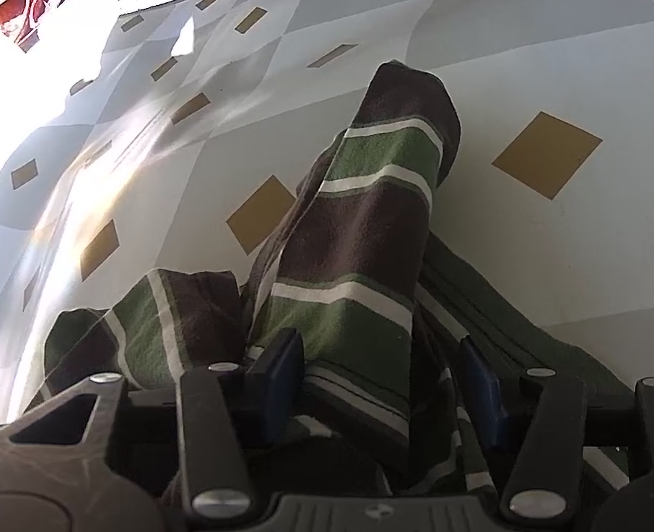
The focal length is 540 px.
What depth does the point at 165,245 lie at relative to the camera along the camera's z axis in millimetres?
364

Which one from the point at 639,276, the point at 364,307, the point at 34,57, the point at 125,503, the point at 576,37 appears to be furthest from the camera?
the point at 34,57

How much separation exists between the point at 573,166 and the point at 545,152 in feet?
0.061

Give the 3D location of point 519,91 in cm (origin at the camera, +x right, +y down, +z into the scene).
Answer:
(10.7, -9.7, 27.6)

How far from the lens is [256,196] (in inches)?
13.51

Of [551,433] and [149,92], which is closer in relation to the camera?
[551,433]

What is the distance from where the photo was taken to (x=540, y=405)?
0.262 ft

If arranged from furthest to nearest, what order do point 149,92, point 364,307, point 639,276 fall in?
1. point 149,92
2. point 639,276
3. point 364,307

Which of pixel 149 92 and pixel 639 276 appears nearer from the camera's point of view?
pixel 639 276

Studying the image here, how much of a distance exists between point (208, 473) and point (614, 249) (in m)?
0.188

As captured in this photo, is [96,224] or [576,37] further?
[96,224]

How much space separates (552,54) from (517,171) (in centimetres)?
9.4

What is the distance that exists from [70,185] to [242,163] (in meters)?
0.344

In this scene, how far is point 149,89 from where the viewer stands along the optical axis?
0.695m

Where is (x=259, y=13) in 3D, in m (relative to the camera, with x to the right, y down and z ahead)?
(-0.091, -0.317, 0.627)

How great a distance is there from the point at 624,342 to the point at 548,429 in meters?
0.126

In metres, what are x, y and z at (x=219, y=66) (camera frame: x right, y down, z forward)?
(-0.130, -0.230, 0.590)

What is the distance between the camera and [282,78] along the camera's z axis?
464mm

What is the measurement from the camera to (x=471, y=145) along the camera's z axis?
10.73 inches

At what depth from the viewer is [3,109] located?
0.782m

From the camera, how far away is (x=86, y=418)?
0.270ft

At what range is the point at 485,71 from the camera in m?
0.300

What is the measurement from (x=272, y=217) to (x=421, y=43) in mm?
163
